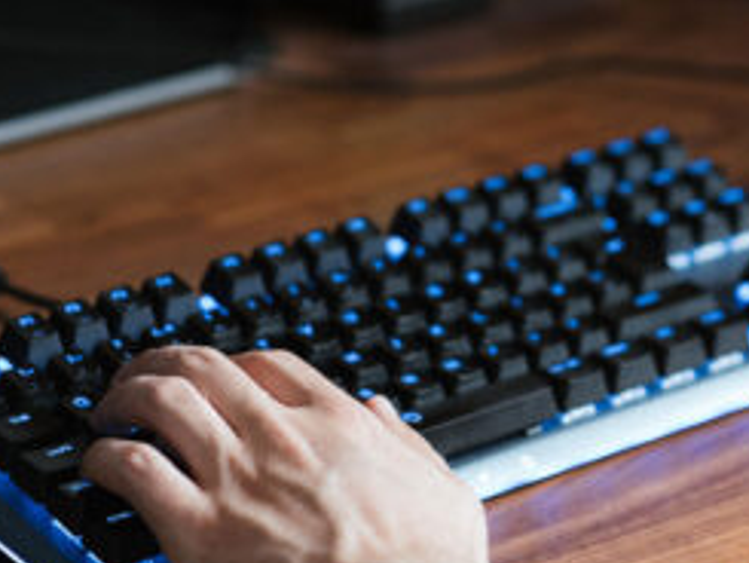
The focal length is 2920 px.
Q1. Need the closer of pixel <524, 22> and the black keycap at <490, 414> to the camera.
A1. Closer: the black keycap at <490, 414>

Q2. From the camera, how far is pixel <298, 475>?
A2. Roughly 1.29m.

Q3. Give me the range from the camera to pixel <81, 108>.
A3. Pixel <81, 108> sits about 1.67m away.

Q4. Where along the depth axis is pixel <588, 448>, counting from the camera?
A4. Roughly 1.38m from the viewpoint.

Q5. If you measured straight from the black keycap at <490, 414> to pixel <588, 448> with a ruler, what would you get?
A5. Around 0.05m.

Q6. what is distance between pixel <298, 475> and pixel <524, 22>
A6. Somewhere around 0.60m.

